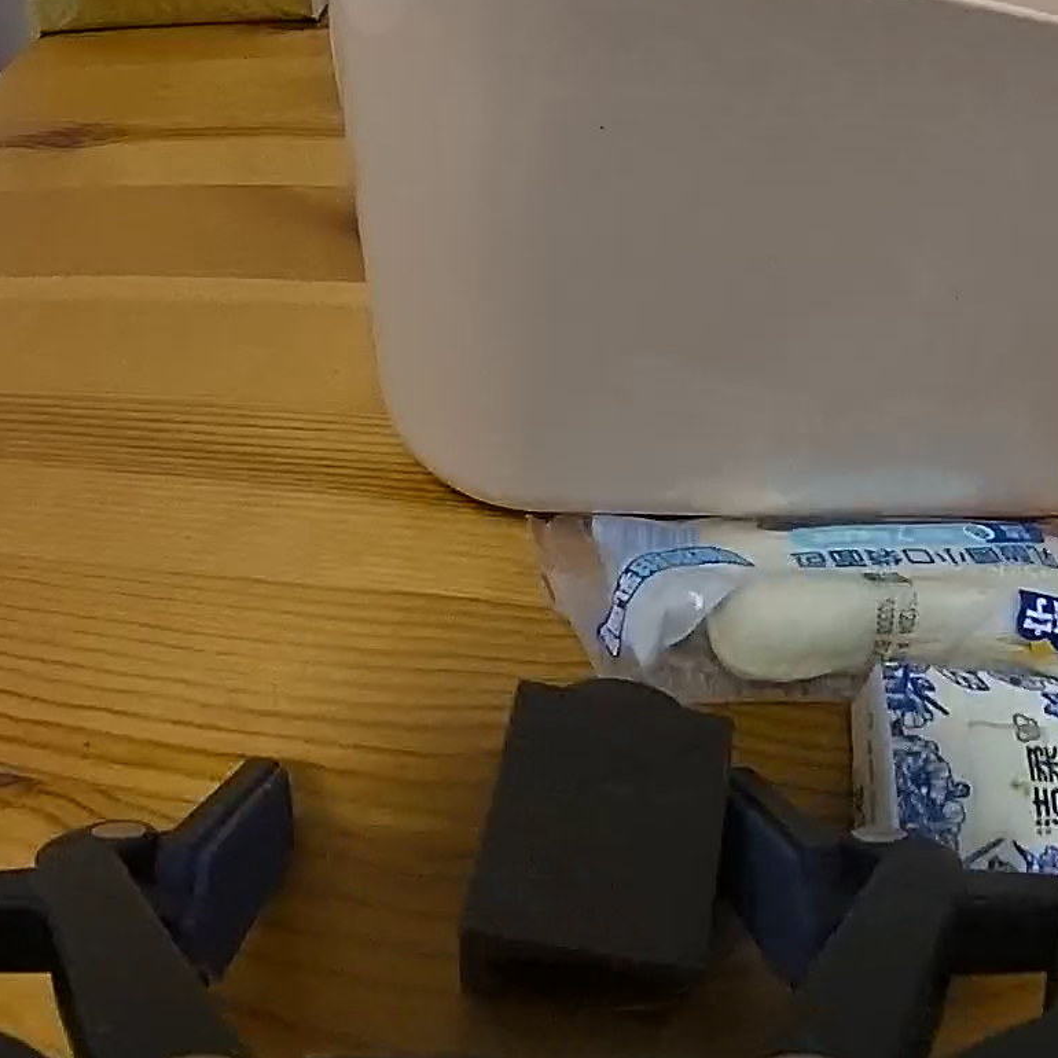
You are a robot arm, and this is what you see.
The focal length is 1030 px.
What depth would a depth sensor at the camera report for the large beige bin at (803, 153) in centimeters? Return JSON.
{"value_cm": 12.7}
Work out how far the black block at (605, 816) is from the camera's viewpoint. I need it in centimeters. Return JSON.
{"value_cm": 13.1}
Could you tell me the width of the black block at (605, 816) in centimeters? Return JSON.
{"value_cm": 3.1}
